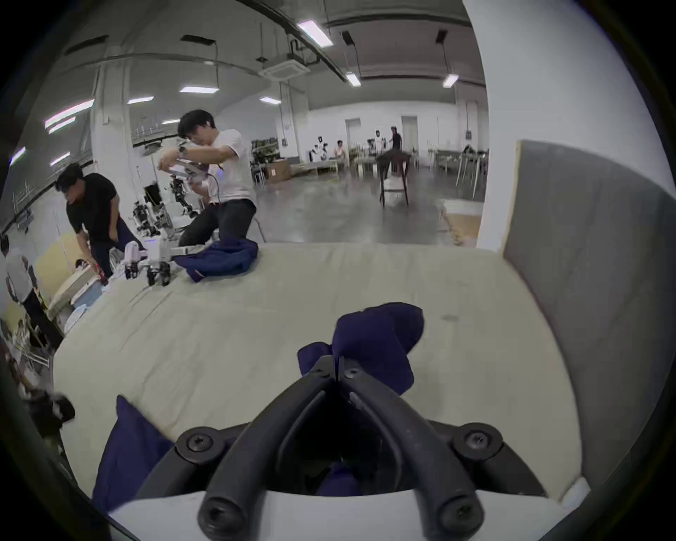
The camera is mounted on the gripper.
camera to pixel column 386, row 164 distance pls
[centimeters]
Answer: 230.5cm
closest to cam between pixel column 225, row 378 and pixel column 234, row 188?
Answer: Pixel column 225, row 378
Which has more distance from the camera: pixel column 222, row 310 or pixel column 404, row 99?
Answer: Pixel column 404, row 99
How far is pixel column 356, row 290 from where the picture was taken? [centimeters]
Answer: 47.3cm
